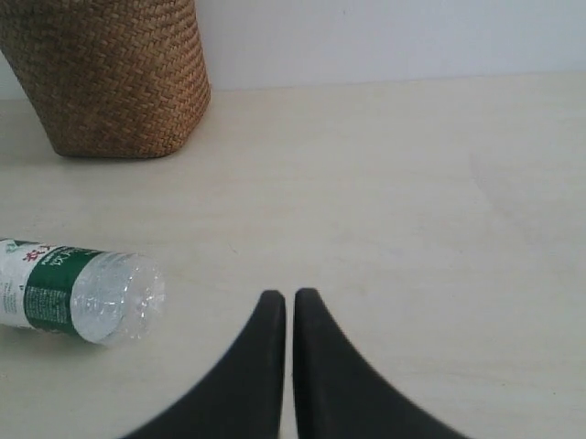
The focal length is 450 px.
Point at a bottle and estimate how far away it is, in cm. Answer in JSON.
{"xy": [103, 297], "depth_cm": 29.4}
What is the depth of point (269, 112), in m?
0.609
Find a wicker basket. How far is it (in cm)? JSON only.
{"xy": [111, 70], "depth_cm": 45.5}
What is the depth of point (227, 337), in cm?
31.7
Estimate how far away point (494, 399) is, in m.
0.263
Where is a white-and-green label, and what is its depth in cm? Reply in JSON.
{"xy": [39, 273], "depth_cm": 29.1}
